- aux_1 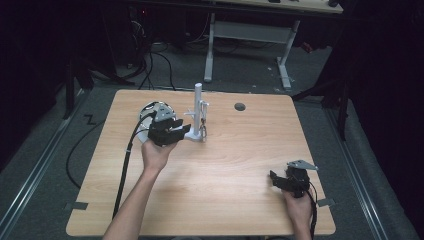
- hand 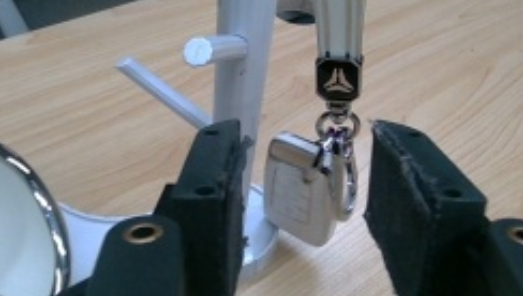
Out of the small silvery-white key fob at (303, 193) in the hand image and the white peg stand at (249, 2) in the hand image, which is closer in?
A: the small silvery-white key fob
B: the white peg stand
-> B
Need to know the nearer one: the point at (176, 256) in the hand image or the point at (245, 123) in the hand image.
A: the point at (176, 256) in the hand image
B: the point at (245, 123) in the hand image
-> A
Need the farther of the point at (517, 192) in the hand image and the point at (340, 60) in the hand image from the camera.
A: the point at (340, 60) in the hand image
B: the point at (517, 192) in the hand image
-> B
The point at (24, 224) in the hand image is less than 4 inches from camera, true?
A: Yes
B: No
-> B
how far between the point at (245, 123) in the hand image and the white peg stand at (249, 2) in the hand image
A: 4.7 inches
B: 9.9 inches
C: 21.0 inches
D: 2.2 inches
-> D
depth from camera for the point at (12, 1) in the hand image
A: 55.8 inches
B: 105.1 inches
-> A
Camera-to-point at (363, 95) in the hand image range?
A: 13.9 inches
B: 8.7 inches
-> A
